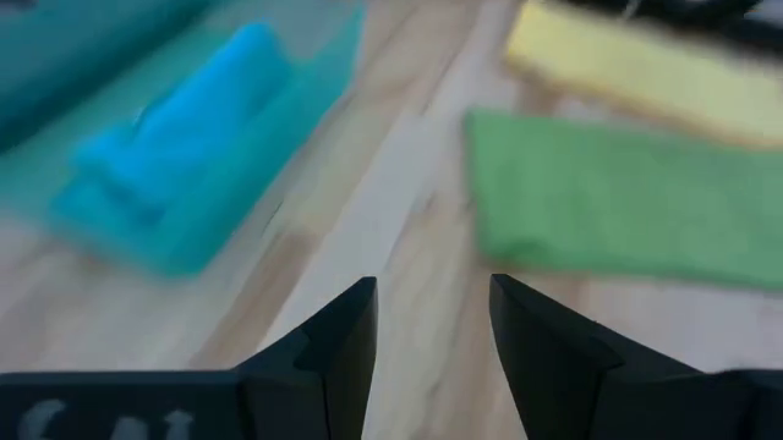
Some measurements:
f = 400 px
[request] Which way is the green towel near (607, 199) from the fingertips, left or right, and how far?
A. right 15.3 centimetres
B. left 15.3 centimetres
[reply] A. right 15.3 centimetres
[request] How far up or down in the gripper frame must the TCP shift to be aligned with the blue towel near (142, 163)? Give it in centimetres.
[reply] Up 1.7 centimetres.
[request] how far in front of the tool tip is the blue towel near (142, 163), along the approach
A. 102.0 centimetres
B. 46.8 centimetres
C. 9.9 centimetres
D. 21.5 centimetres
[reply] C. 9.9 centimetres
[request] Align with the blue towel near (142, 163): left or right?
A. left
B. right
[reply] A. left
[request] Estimate depth: the green towel near (607, 199).
A. 6.0 centimetres
B. 17.7 centimetres
C. 30.3 centimetres
D. 10.3 centimetres
[reply] C. 30.3 centimetres
